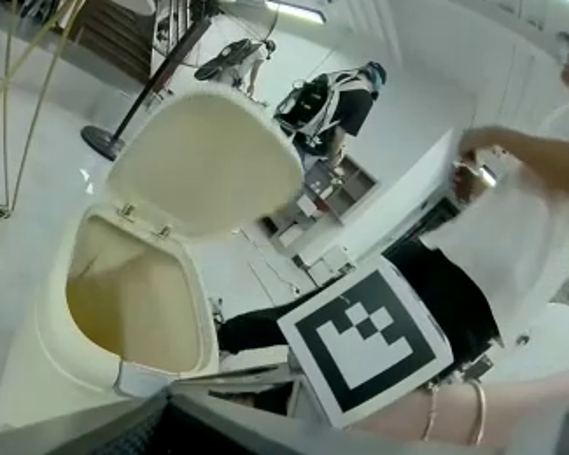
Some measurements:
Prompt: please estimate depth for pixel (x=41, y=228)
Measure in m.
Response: 0.580 m.

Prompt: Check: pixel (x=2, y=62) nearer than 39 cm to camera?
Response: No.

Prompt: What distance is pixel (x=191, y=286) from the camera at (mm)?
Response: 357 mm.

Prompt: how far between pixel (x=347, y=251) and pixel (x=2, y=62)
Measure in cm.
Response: 404.1 cm.

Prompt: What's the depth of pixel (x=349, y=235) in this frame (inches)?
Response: 136.1 in.

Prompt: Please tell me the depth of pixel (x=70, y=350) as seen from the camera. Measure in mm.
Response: 136 mm.

